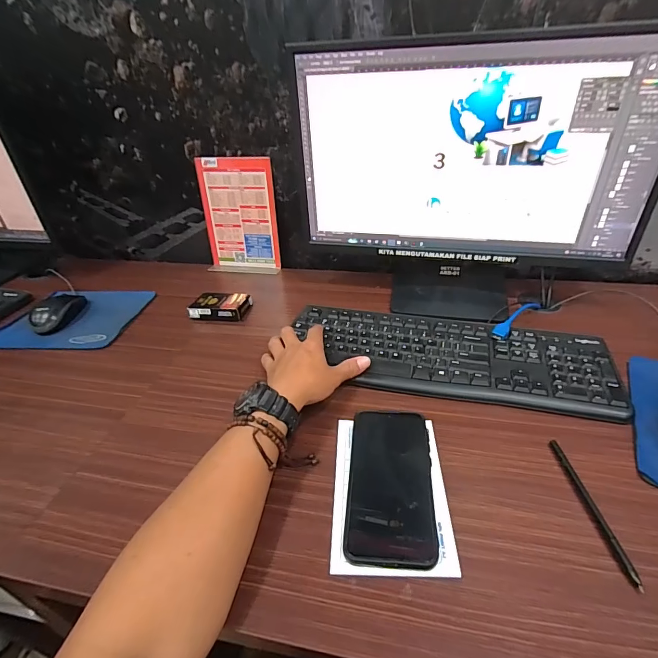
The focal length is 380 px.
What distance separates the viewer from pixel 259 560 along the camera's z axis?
1.071ft

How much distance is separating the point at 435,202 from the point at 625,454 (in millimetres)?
401

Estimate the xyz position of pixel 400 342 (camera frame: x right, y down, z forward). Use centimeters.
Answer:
(10.2, 1.9, 52.9)

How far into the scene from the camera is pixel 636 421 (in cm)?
41.0

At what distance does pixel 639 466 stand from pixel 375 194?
481mm

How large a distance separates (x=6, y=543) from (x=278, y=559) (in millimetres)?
260

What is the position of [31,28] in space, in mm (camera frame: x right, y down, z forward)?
(-510, -517, 676)

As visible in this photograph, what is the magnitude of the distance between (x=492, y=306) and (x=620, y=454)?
28.1 cm

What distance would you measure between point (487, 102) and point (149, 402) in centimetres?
58.3

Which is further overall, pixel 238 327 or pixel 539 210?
pixel 238 327

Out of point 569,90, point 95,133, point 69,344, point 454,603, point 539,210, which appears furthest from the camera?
point 95,133

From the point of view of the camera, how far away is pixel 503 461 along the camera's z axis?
1.273ft

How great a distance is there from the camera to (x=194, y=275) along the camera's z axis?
81.2 cm

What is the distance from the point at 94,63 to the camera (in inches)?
26.93

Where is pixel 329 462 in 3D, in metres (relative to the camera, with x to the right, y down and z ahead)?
(0.001, 0.141, 0.400)

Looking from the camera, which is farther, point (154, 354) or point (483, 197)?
point (154, 354)

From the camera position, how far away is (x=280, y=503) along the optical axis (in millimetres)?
370

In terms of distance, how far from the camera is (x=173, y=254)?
2.973 feet

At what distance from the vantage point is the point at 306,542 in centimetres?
33.7

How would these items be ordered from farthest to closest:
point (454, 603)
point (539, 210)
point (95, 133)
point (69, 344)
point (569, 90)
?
point (95, 133) → point (69, 344) → point (539, 210) → point (569, 90) → point (454, 603)

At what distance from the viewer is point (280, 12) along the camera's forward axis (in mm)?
577

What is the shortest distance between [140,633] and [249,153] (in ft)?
2.283

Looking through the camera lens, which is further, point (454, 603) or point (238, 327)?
point (238, 327)
